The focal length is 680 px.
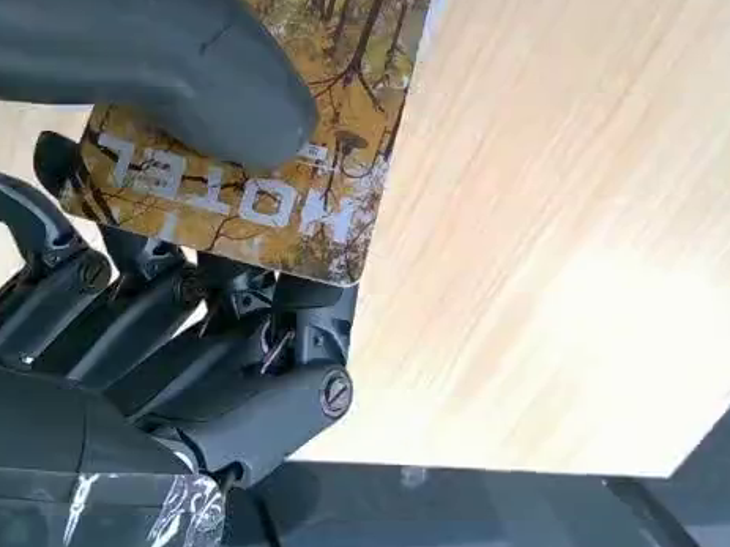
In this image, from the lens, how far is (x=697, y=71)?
33.3 centimetres

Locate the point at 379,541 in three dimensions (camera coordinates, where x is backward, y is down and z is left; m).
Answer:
(-1.953, 0.751, -0.033)

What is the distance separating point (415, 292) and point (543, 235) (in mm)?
72

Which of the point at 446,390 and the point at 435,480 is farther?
the point at 435,480

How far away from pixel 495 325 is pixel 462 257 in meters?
0.057

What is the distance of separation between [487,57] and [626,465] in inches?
14.41

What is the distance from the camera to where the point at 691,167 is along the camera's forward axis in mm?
370

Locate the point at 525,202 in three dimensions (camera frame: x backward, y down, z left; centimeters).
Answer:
(-33.6, -3.4, -7.6)

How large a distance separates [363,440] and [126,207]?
0.969ft

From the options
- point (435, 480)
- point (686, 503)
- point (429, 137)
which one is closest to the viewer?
point (429, 137)

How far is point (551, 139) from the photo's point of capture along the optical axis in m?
0.320

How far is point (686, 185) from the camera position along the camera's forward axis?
1.233ft

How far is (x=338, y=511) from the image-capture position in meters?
1.784

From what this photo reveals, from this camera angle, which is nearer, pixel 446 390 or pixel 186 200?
pixel 186 200

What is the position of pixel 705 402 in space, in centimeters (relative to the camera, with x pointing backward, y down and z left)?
(-52.0, 9.3, -24.3)

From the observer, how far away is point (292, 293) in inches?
5.25

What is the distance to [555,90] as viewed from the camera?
30.5 centimetres

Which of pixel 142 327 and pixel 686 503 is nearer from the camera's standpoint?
pixel 142 327

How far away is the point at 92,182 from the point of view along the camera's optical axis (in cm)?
11.8

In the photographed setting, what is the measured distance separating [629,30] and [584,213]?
3.64 inches

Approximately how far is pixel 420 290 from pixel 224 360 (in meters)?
0.220

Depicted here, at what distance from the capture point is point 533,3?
276 millimetres

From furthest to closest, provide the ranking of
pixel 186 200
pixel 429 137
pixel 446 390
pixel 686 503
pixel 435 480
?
1. pixel 686 503
2. pixel 435 480
3. pixel 446 390
4. pixel 429 137
5. pixel 186 200
